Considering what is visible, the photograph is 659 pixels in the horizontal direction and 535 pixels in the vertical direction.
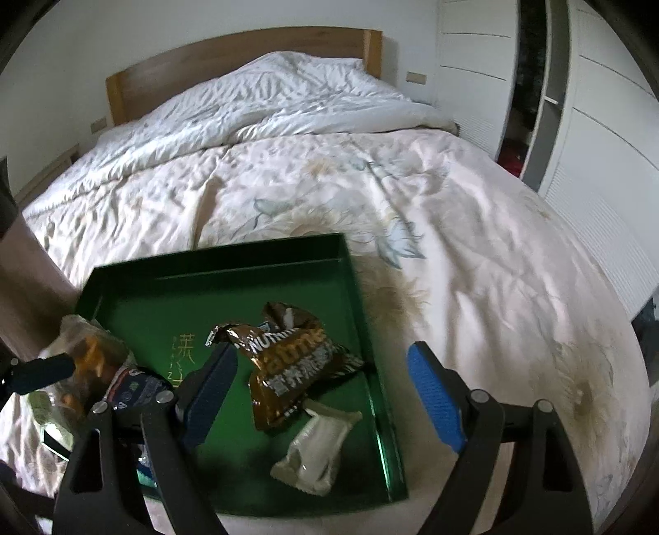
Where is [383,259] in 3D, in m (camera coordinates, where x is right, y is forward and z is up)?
(0.062, 0.253, 0.017)

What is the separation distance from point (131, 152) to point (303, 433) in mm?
789

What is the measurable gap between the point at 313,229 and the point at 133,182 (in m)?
0.501

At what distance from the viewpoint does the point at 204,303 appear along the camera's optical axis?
8.61 inches

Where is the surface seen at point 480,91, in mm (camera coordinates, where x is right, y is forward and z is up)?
(953, 993, 1109)

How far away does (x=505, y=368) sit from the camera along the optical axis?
159 millimetres

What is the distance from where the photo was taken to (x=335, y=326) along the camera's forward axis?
0.671 ft

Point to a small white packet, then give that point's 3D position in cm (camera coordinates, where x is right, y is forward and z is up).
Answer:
(317,453), at (-0.3, 12.6, -10.7)

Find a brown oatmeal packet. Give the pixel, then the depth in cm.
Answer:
(288, 366), 14.2 cm

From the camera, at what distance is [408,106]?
0.675 meters

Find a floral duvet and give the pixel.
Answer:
[453, 231]

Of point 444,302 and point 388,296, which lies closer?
point 444,302

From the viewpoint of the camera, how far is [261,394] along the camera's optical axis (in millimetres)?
136

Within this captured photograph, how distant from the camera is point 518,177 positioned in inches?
43.89

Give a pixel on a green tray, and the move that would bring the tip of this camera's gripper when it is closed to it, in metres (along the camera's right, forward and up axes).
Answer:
(231, 268), offset (-0.092, 0.113, 0.044)

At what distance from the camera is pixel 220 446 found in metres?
0.136

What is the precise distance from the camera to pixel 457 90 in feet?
3.864

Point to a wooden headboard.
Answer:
[231, 54]

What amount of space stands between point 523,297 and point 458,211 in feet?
0.505

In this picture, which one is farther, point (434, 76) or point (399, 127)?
point (434, 76)

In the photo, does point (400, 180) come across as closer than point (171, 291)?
No

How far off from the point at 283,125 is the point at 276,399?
0.651 metres
